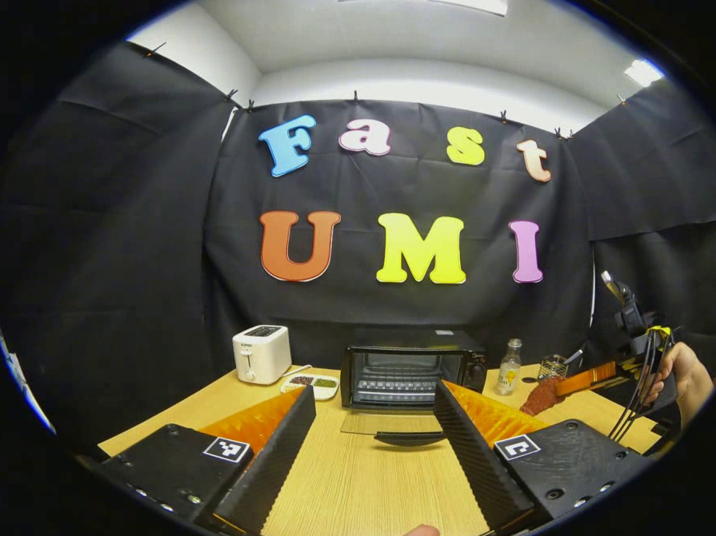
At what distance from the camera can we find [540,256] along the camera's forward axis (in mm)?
852

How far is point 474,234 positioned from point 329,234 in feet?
1.798

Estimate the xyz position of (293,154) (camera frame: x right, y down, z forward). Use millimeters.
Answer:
(-266, -517, 913)

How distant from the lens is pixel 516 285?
33.32 inches

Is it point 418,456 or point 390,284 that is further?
point 390,284

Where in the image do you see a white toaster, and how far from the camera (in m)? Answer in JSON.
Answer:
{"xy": [260, 352], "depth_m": 0.591}

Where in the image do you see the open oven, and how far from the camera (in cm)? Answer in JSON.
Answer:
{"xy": [413, 371], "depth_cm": 67.1}

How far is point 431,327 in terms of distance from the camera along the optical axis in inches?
33.08

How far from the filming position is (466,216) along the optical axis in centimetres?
91.8

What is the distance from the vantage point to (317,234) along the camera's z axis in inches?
35.22

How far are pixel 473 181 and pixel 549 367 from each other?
2.782 feet

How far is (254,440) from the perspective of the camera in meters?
0.074

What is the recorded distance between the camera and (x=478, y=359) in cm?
46.9

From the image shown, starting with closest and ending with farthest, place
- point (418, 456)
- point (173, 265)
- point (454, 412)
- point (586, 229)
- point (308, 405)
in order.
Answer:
point (454, 412) < point (308, 405) < point (418, 456) < point (173, 265) < point (586, 229)

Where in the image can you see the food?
(542,396)

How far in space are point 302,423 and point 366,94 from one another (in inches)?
53.66

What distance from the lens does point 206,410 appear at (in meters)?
0.417

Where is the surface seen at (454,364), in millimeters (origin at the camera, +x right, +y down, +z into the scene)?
(219, 254, 521)

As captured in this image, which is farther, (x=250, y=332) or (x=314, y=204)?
(x=314, y=204)

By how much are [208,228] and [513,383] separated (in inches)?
44.22
